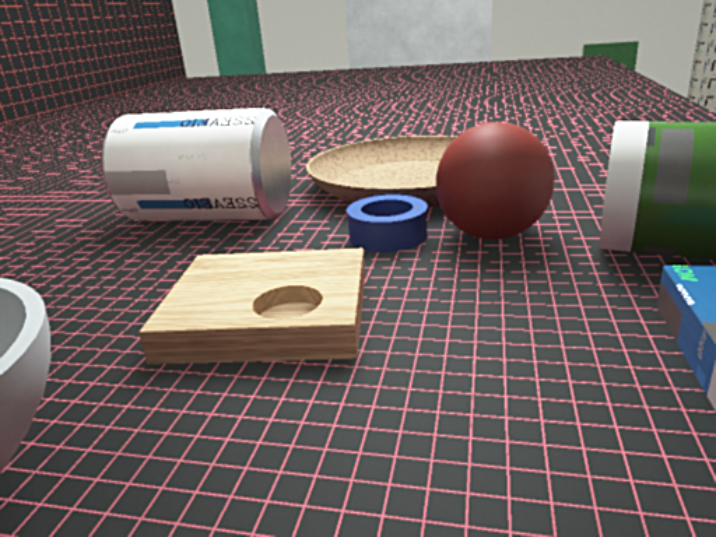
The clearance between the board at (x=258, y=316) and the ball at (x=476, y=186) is 5.7 cm.
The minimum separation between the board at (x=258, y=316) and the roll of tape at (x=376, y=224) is 3.1 cm.
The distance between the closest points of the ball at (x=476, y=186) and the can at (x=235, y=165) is 10.9 cm.
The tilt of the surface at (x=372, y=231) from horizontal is 90 deg.
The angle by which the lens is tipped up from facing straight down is 65 deg.
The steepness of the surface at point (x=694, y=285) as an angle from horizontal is 0 deg.
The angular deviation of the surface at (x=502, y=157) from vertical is 39 deg.
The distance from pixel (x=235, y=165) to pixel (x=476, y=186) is 14.9 cm.
